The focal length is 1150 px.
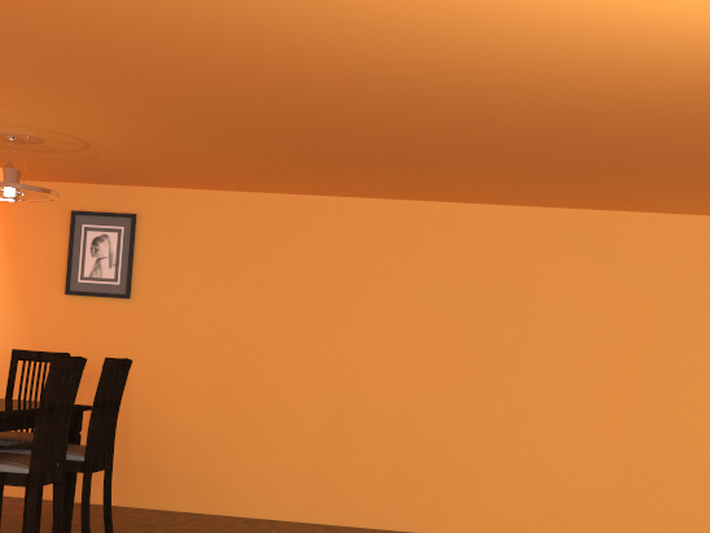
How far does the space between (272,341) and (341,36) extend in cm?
313

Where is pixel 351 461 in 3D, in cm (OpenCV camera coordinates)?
(-2, 101, 593)

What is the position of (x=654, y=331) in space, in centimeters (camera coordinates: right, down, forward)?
(152, 33, 583)

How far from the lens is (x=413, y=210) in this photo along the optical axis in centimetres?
602

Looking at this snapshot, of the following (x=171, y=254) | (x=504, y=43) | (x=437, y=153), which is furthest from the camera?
(x=171, y=254)

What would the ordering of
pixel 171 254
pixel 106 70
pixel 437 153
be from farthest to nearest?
1. pixel 171 254
2. pixel 437 153
3. pixel 106 70

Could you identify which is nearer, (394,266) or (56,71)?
(56,71)

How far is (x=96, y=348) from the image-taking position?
614 centimetres

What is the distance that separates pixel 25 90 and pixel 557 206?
2902 mm

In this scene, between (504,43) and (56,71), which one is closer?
(504,43)

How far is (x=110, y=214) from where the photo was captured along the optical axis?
6168 millimetres

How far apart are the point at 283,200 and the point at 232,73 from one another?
2534mm

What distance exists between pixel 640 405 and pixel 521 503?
78cm

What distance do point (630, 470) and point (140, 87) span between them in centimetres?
328

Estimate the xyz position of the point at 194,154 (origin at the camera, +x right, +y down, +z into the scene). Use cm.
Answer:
(-71, -49, 509)

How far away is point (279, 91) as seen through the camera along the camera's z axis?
378 centimetres

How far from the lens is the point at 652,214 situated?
5.89 metres

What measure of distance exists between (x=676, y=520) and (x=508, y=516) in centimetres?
83

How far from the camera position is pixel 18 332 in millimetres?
6192

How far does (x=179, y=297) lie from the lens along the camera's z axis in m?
6.11

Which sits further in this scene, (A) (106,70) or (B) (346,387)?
(B) (346,387)

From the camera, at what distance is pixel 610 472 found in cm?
579

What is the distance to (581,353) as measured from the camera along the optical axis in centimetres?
586
